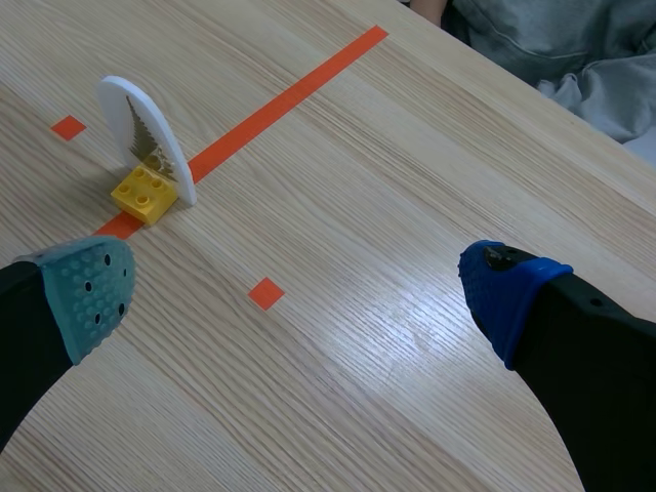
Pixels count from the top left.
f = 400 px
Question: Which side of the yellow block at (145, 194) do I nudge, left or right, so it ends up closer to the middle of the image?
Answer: Left.

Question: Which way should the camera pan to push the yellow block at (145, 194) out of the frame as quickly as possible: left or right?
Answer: Right.

